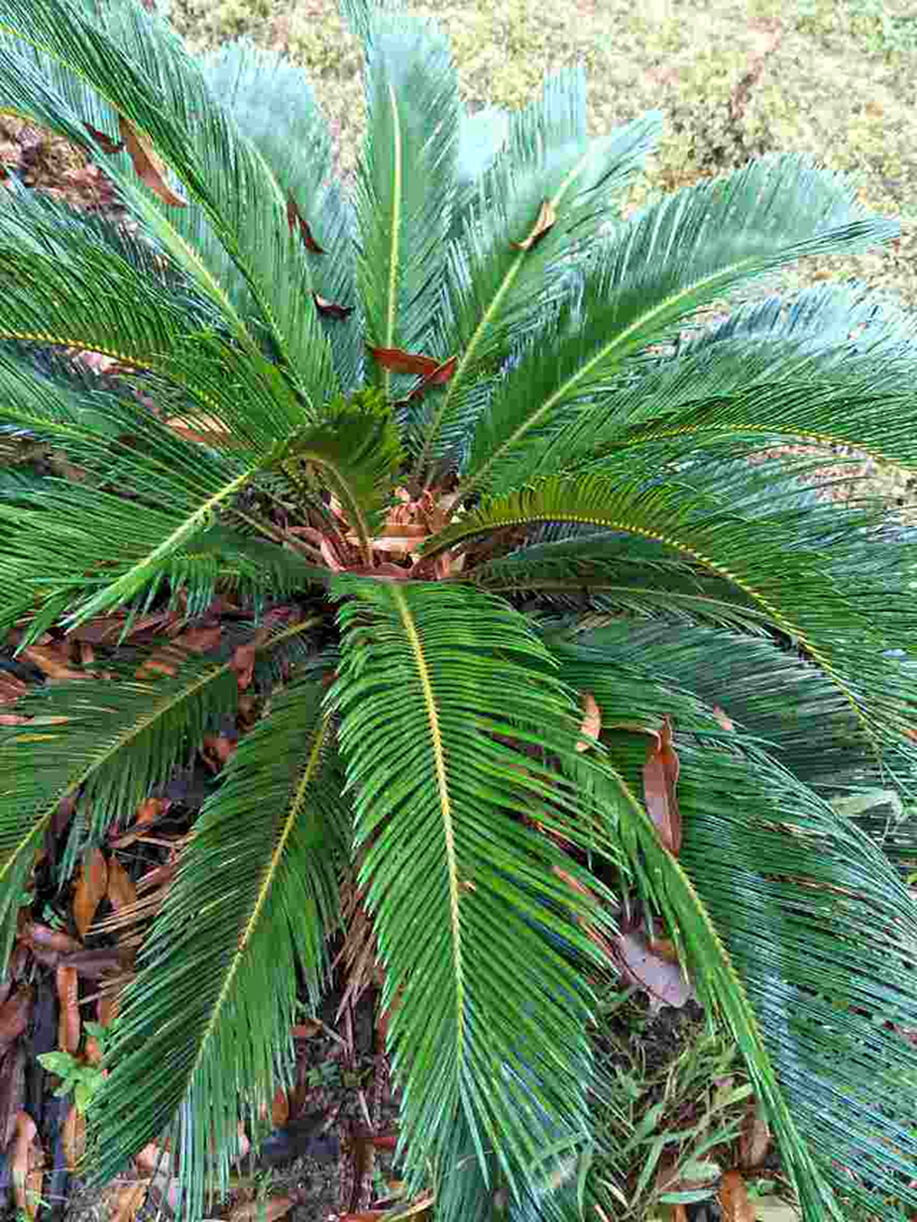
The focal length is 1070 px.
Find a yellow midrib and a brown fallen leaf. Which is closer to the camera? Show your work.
Yellow midrib: pixel (443, 801), depth ~ 81.1 cm
Brown fallen leaf: pixel (664, 788), depth ~ 89.6 cm
Comparison: 81.1 < 89.6
Answer: yellow midrib
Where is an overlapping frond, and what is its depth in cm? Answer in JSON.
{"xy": [228, 956], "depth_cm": 85.8}
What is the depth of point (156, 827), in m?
1.12
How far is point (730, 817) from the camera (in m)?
0.88
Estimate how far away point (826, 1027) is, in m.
0.81
